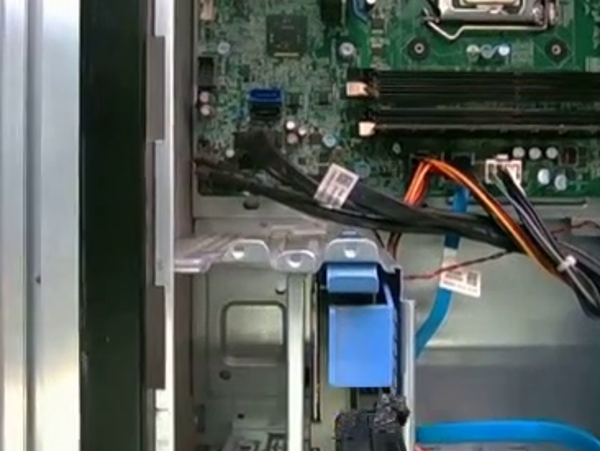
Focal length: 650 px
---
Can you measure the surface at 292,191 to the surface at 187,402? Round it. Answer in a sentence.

The distance from the surface at 292,191 to the surface at 187,402 is 13 centimetres.

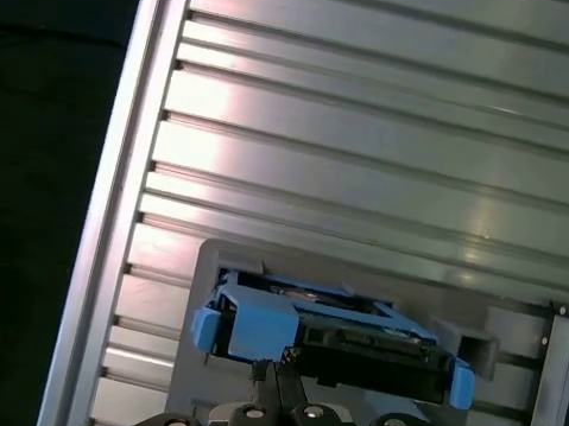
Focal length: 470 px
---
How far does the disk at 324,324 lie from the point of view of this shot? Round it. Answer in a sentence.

The disk at 324,324 appears at a camera distance of 21 centimetres.

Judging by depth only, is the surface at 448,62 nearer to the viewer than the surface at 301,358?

no

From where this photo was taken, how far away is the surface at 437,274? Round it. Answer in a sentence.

Measured from the camera, the surface at 437,274 is 36 centimetres away.

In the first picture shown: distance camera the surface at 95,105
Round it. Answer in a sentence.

The distance from the camera to the surface at 95,105 is 19 centimetres.

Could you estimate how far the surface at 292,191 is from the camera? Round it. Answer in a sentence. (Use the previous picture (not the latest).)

The picture puts the surface at 292,191 at a depth of 29 centimetres.

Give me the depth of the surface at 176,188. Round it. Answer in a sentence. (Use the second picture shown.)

Seen from the camera, the surface at 176,188 lies at a depth of 35 centimetres.

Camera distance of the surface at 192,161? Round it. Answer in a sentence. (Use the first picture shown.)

Seen from the camera, the surface at 192,161 lies at a depth of 36 centimetres.

